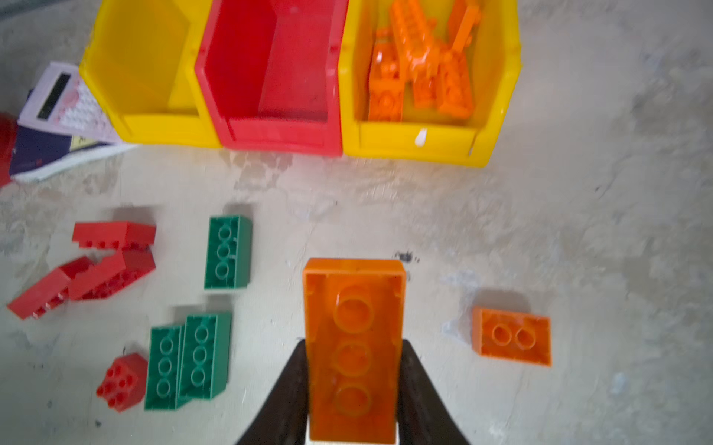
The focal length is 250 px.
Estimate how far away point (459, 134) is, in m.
0.194
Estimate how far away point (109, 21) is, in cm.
23.7
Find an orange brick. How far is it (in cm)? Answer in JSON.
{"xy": [355, 291], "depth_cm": 7.5}
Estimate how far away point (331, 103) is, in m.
0.195
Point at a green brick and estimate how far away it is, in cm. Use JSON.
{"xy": [231, 229], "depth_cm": 23.6}
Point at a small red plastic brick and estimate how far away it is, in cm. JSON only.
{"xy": [122, 388], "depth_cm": 22.4}
